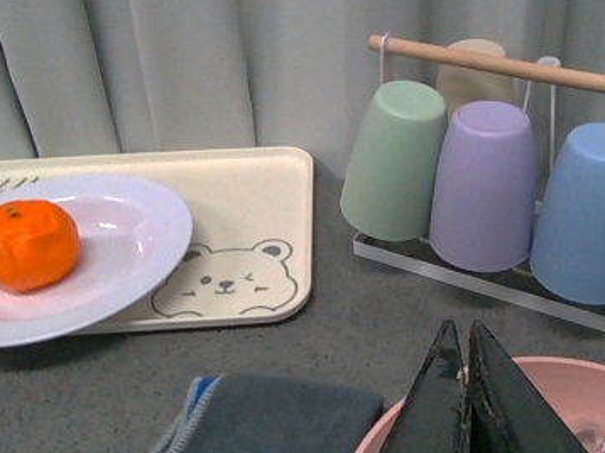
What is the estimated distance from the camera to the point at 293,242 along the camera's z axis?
2.009ft

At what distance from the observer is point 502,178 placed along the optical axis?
43.6 cm

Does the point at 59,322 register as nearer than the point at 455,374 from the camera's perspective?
No

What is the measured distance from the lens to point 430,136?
465 millimetres

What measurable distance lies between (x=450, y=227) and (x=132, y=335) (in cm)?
25.5

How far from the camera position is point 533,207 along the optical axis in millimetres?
461

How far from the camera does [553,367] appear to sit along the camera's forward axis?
1.098ft

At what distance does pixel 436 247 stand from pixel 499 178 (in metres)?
0.079

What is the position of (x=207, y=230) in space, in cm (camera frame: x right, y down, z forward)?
(-8.6, 0.3, 63.7)

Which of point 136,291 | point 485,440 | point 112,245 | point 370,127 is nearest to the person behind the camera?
point 485,440

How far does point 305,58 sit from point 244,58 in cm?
6.8

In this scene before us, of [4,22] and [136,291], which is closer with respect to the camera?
[136,291]

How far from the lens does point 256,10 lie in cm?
65.5

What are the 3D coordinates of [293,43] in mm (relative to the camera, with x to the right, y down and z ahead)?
(-8, -180, 655)

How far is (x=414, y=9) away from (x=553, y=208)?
27.8 cm

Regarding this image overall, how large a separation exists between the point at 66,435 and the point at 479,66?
0.391m

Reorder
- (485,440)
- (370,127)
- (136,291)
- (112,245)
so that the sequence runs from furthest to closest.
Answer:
(112,245) > (136,291) > (370,127) > (485,440)

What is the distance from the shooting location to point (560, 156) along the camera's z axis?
42.4cm

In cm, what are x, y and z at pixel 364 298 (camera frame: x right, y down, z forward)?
(5.1, 5.8, 55.1)

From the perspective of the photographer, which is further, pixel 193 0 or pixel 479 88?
pixel 193 0

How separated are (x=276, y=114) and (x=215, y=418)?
1.213 ft

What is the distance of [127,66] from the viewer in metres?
0.695

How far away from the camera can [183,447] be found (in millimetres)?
424
